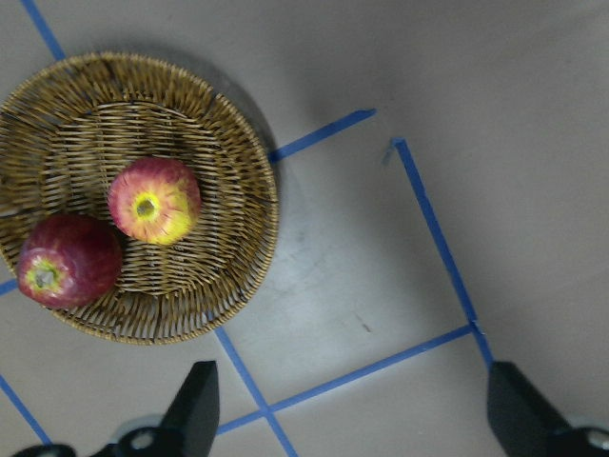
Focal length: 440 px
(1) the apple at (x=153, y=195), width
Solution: 70 millimeters
